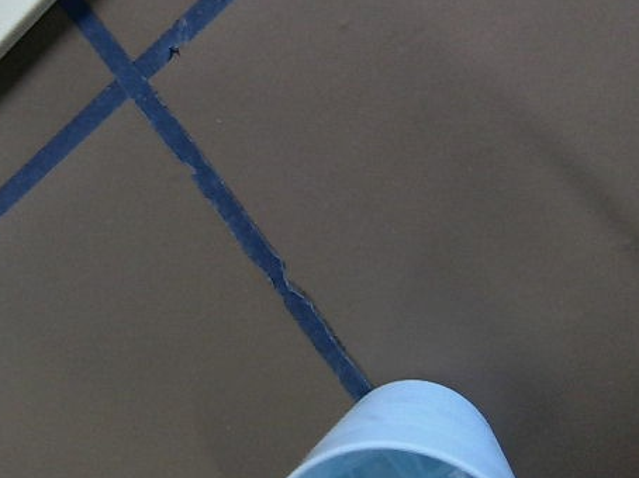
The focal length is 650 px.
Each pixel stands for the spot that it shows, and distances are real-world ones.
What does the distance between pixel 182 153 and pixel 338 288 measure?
8.2 centimetres

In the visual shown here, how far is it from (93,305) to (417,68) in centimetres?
16.3

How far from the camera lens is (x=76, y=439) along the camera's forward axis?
281 millimetres

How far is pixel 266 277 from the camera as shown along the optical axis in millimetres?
255

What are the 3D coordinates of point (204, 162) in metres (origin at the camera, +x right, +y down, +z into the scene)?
(-0.045, -0.030, 0.255)

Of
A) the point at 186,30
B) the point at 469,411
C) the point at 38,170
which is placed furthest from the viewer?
the point at 38,170

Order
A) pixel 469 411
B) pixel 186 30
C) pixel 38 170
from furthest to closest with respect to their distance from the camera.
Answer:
pixel 38 170
pixel 186 30
pixel 469 411

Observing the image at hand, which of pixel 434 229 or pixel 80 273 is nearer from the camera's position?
pixel 434 229

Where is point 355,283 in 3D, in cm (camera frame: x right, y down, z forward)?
(1.3, 1.7, 24.7)

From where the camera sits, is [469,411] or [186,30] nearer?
[469,411]

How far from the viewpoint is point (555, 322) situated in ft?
0.765

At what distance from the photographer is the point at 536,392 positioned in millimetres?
237

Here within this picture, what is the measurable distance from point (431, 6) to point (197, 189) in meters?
0.112

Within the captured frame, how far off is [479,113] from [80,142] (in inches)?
6.29

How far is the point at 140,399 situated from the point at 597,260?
7.29 inches

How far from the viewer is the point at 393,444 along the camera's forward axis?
16.6 centimetres

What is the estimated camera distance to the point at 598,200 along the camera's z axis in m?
0.226

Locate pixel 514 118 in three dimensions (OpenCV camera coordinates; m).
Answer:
(0.068, -0.042, 0.228)

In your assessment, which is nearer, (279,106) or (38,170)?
(279,106)

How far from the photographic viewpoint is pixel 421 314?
24.3 centimetres

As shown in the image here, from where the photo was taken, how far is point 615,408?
9.15 inches

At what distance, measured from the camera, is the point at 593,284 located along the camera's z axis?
0.752 feet

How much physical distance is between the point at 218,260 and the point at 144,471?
0.315 feet
